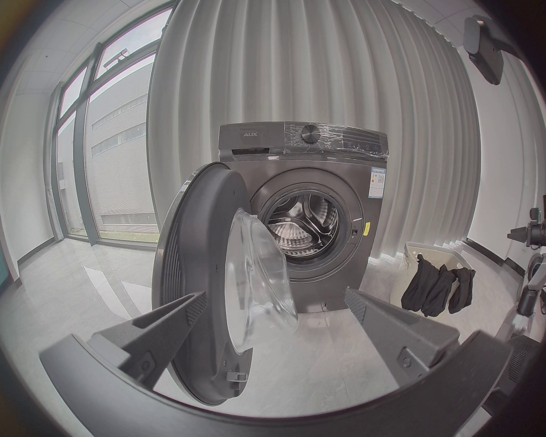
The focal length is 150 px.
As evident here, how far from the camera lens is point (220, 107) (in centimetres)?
70.5

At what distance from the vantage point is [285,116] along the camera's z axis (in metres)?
0.780

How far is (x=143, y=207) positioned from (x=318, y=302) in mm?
1655

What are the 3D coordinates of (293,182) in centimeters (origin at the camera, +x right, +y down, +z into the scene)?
(6.7, -11.6, 46.9)

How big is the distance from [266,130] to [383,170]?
42.2 centimetres

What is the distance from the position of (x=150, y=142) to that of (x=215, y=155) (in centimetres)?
49.0

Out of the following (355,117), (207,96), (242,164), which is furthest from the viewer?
(355,117)

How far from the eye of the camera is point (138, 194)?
3.649 ft

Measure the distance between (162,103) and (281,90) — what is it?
759mm

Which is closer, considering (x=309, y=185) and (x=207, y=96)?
(x=309, y=185)

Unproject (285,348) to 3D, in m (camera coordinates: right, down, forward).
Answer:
(0.052, 0.547, 0.498)

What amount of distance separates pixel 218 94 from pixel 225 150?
58.8 centimetres

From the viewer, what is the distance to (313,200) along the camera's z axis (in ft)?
2.541

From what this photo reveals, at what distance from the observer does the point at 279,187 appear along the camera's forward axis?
47.7 cm

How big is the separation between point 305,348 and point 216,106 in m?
1.299

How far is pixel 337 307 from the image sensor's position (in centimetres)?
64.5

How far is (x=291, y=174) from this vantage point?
45.9 centimetres

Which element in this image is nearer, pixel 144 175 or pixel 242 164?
pixel 242 164

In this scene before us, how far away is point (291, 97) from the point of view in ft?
2.522

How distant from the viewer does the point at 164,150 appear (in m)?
0.779

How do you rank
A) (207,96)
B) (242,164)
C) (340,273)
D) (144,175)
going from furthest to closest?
(144,175) > (207,96) > (340,273) > (242,164)

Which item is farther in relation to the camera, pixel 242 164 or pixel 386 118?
pixel 386 118

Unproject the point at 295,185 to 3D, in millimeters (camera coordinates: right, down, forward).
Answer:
(74, -109, 472)
